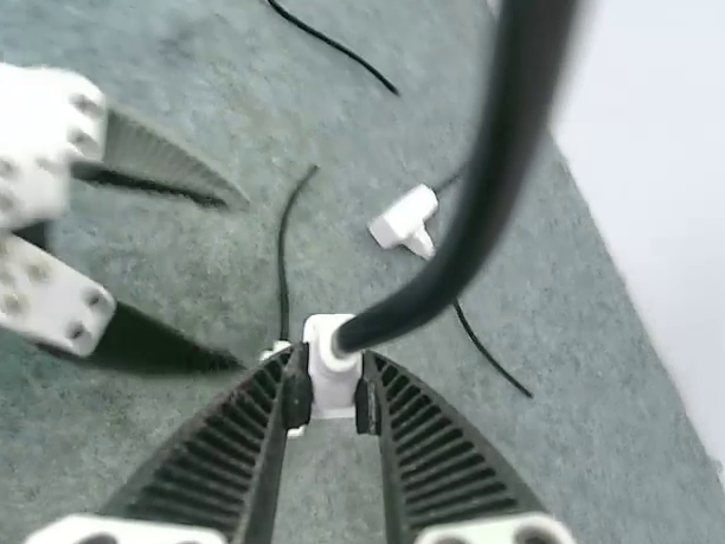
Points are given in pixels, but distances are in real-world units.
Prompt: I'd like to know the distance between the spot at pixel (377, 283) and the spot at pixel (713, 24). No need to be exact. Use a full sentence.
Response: As the crow flies, the spot at pixel (377, 283) to the spot at pixel (713, 24) is 29 centimeters.

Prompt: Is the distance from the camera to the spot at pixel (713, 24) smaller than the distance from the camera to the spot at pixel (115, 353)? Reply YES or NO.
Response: NO

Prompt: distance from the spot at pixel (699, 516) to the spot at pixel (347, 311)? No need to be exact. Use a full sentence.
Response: The distance from the spot at pixel (699, 516) to the spot at pixel (347, 311) is 37 centimeters.

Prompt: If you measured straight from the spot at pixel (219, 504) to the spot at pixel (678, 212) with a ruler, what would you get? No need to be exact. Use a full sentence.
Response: The Euclidean distance from the spot at pixel (219, 504) to the spot at pixel (678, 212) measures 45 centimeters.

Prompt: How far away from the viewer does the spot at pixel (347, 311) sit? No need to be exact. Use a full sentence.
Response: From where the picture was taken, the spot at pixel (347, 311) is about 37 centimeters away.

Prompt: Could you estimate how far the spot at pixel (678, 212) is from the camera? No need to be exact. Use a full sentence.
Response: Judging by eye, the spot at pixel (678, 212) is 42 centimeters from the camera.

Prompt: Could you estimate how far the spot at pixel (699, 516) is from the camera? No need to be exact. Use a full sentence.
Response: The spot at pixel (699, 516) appears at a camera distance of 46 centimeters.

